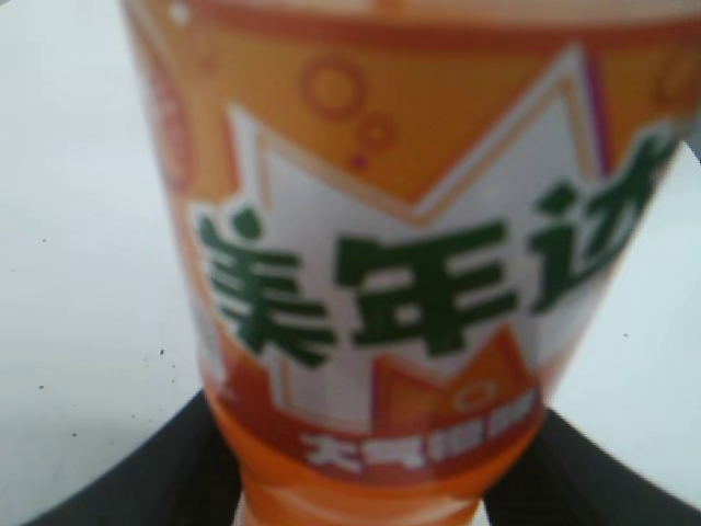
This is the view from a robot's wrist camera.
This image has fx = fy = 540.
If I'm looking through this camera, how far away is the point at (x=52, y=220)?
approx. 26.2 centimeters
How far back from the lens is the point at (x=666, y=407)?
approx. 19.8 centimeters
From the camera, how far is the point at (x=87, y=76)?
approx. 37.4 centimeters
Estimate the camera's range to the point at (x=44, y=368).
approx. 20.0 centimeters
Is the point at (x=131, y=186) nearer than 20 centimeters to the camera or not? Write 1 for yes and 0 for no.
0
Please report the distance between the lens and the point at (x=658, y=244).
approx. 26.6 centimeters
Need depth of the point at (x=134, y=184) from the camera.
approx. 28.7 centimeters
